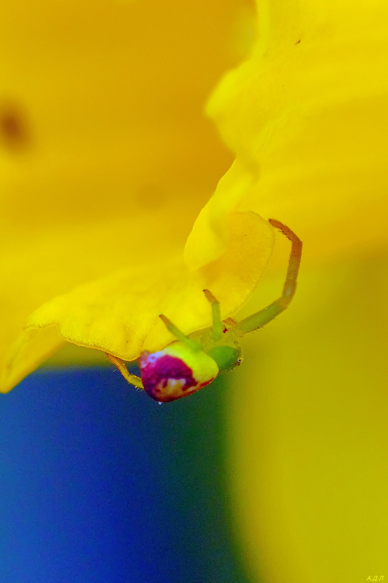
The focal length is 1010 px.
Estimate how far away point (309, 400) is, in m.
0.064
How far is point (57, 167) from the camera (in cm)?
6.1
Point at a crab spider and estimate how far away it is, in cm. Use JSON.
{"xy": [206, 343], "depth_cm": 6.0}
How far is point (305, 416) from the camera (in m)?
0.064
